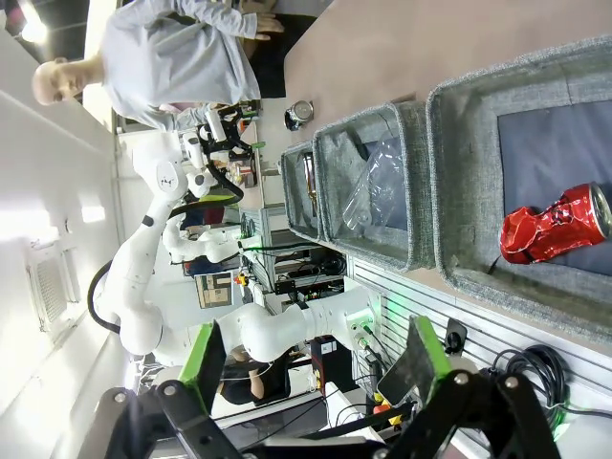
From this vantage point, how far off is point (457,175)?
=> 37.2 centimetres
Depth estimate for point (480,48), please.
=> 34.4 centimetres
How far is point (50,298) away from point (264,133)?
=> 219.3 centimetres
What distance is point (50,298) from the camera at?
=> 223.2 centimetres
